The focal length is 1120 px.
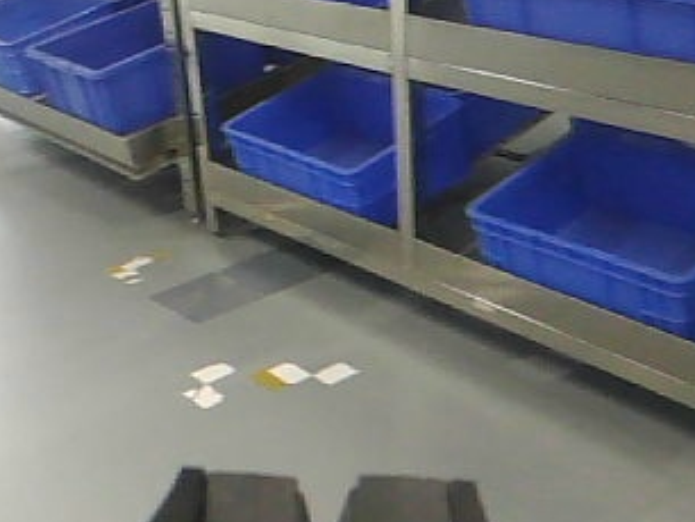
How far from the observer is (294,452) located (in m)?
1.767

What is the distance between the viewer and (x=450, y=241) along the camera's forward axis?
2.102 metres

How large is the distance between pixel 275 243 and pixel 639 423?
1.029 meters

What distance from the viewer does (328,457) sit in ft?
5.733

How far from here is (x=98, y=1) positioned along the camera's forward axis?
299.6 centimetres

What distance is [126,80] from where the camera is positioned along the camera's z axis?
2.487m

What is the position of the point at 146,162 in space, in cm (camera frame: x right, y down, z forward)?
(-46.5, -22.9, 257.6)

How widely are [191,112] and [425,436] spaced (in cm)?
101.8

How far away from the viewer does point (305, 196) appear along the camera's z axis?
2299mm

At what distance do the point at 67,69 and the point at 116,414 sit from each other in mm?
970

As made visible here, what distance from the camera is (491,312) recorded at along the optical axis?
1.981 meters

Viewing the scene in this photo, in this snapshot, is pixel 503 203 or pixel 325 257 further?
pixel 325 257

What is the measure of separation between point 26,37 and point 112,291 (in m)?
0.781

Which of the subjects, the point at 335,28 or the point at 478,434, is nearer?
the point at 478,434

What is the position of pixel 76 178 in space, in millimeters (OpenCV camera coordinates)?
(-747, -229, 3054)

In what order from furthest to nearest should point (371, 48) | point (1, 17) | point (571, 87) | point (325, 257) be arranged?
1. point (1, 17)
2. point (325, 257)
3. point (371, 48)
4. point (571, 87)

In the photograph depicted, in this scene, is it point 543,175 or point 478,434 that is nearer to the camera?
point 478,434

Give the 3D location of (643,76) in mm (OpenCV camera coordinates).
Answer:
(421, -264, 1637)

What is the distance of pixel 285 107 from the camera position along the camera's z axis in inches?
96.88

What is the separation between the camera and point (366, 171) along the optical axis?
2158 millimetres

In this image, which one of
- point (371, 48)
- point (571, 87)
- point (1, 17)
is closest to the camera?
point (571, 87)

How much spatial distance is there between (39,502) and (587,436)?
85.4 cm

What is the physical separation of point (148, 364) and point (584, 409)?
79.1 centimetres
